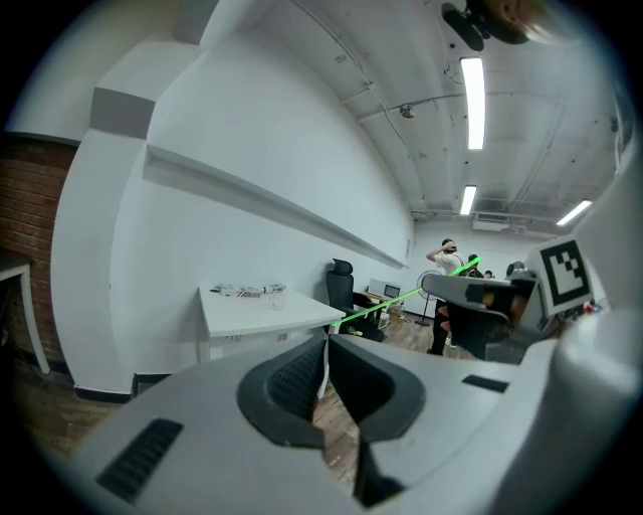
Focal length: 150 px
Operator: Locate a white table and estimate the distance from the camera (m). Answer in JSON.
Robot: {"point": [252, 315], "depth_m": 0.67}
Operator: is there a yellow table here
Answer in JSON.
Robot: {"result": false}
